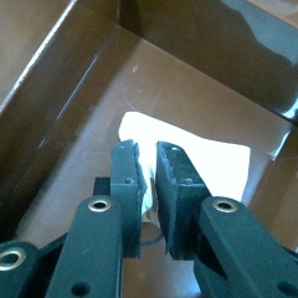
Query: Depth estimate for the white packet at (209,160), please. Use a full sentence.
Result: Relative to the camera, the white packet at (209,160) sits at a depth of 10 cm.
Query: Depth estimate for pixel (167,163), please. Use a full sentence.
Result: Relative to the camera, pixel (167,163) sits at a depth of 9 cm.
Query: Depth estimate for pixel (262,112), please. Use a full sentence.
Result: Relative to the camera, pixel (262,112) sits at a depth of 13 cm.
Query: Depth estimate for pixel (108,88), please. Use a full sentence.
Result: Relative to the camera, pixel (108,88) sits at a depth of 12 cm.
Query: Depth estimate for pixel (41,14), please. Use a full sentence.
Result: Relative to the camera, pixel (41,14) sits at a depth of 12 cm.
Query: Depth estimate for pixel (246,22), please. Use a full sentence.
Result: Relative to the camera, pixel (246,22) sits at a depth of 9 cm.
